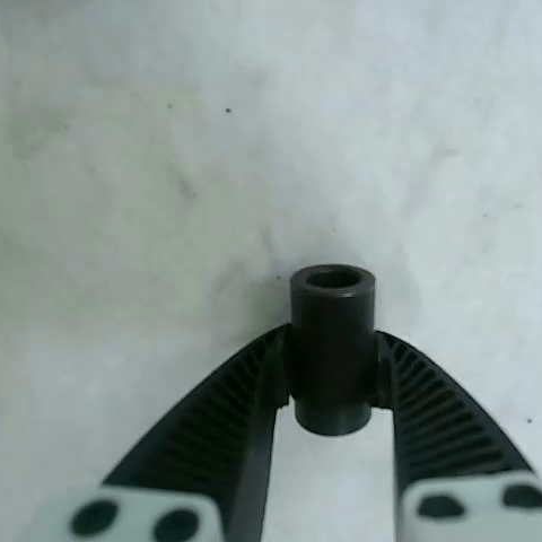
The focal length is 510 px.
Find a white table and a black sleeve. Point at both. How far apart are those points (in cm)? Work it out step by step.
White table: at (147, 134), depth ≈ 12.9 cm
Black sleeve: at (332, 304), depth ≈ 11.7 cm
Offset across the image ≈ 6.3 cm
Depth offset = 12.9 - 11.7 = 1.2 cm
Total distance = √(offset across the image² + depth offset²) = √(6.3² + 1.2²) = 6.4 cm
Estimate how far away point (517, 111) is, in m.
0.136
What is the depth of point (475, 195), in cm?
14.0
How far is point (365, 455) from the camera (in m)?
0.159
